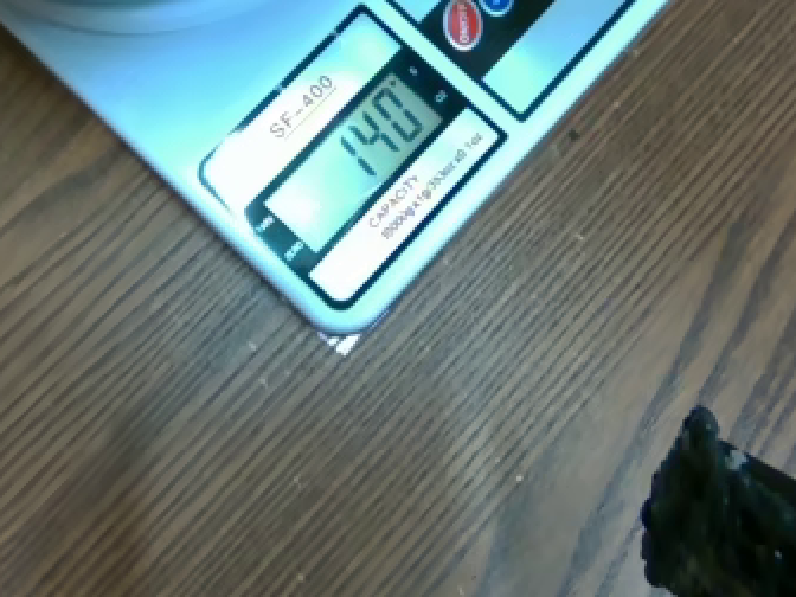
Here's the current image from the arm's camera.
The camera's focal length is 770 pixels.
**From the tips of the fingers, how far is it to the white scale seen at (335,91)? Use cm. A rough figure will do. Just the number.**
14

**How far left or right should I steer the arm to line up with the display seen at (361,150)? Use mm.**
16 right

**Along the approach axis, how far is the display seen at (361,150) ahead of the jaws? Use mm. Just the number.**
125

